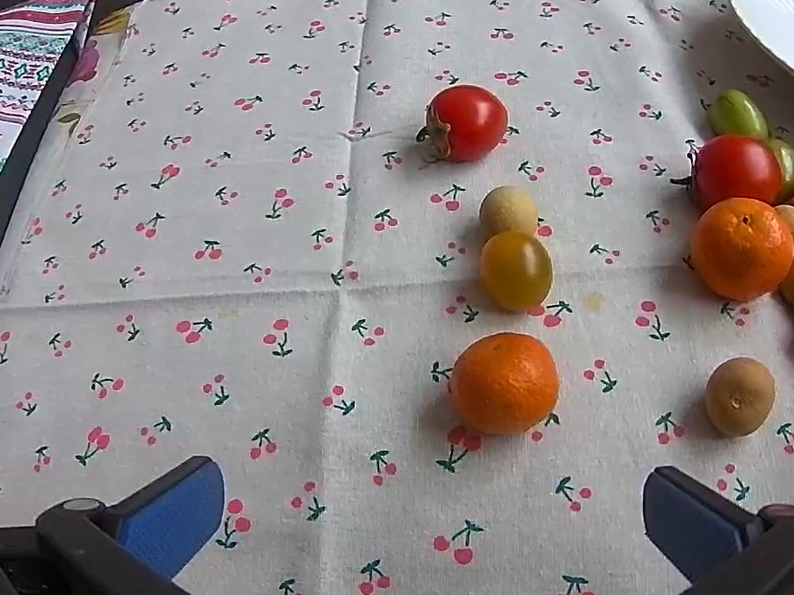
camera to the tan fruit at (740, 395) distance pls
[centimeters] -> About 21.1 cm.
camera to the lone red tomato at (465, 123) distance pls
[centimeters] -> About 29.4 cm.
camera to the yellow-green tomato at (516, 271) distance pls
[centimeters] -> About 24.9 cm.
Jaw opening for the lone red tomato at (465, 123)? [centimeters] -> About 3.8 cm.
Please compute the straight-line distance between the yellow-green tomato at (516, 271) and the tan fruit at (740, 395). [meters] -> About 0.096 m.
